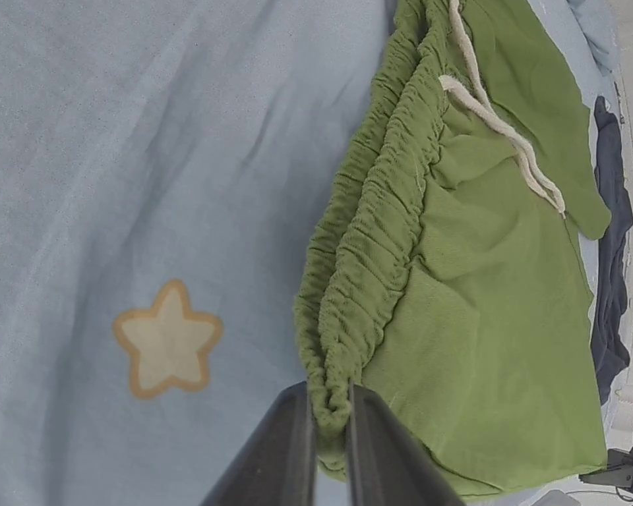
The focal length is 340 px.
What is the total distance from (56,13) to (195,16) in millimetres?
48

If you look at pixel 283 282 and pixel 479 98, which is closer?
pixel 283 282

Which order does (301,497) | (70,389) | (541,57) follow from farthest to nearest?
(541,57) → (70,389) → (301,497)

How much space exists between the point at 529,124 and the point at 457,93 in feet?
0.362

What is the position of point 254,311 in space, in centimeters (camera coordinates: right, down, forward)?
(-2.2, 2.1, 12.3)

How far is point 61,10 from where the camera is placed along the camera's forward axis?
0.076 meters

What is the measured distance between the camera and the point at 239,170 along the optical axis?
118 mm

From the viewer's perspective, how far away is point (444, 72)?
0.468 ft

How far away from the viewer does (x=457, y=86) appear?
0.469 ft

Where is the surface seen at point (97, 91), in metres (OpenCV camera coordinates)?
(-0.067, -0.047, 0.087)

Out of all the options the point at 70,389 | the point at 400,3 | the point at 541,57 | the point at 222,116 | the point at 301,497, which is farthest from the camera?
the point at 541,57

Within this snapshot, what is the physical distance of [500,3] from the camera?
17.3 centimetres

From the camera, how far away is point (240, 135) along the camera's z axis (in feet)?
0.386

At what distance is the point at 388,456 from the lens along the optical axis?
68 mm

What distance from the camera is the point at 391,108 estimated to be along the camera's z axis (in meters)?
0.129

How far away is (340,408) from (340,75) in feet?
0.446

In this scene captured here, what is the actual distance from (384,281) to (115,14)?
125mm

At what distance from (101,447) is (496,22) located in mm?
285

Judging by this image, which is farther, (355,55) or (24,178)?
(355,55)

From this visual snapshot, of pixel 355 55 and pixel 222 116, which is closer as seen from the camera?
pixel 222 116

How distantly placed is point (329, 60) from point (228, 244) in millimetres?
95

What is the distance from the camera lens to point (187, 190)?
0.107m

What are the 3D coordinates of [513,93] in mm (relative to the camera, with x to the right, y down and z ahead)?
(135, -107, 197)
